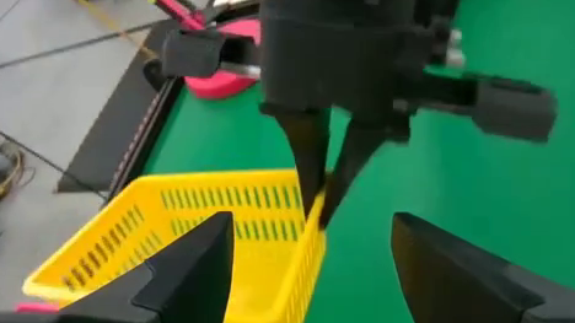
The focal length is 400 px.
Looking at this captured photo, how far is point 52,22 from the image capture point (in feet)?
12.31

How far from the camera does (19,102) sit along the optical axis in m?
2.96

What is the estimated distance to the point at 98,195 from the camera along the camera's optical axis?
1912 mm

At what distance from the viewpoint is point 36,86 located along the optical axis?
300.5cm

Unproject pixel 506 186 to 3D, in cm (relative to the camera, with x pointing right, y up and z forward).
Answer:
(17.8, -2.0, 32.6)

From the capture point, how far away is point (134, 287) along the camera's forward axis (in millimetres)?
65

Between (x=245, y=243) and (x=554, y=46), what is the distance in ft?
1.16

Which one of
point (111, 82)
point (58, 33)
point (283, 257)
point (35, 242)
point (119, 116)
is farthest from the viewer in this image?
point (58, 33)

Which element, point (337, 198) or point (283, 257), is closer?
point (337, 198)

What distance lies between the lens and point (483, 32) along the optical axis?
0.44 m

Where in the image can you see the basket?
(257, 270)

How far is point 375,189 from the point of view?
0.37m

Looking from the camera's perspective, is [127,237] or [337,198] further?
[127,237]

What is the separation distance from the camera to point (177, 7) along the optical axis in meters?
0.53

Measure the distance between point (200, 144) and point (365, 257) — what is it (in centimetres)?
26.9

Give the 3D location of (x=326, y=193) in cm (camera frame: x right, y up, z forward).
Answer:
(2.1, -1.7, 21.7)

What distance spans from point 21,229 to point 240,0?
6.406 ft

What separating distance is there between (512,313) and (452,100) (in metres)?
0.14
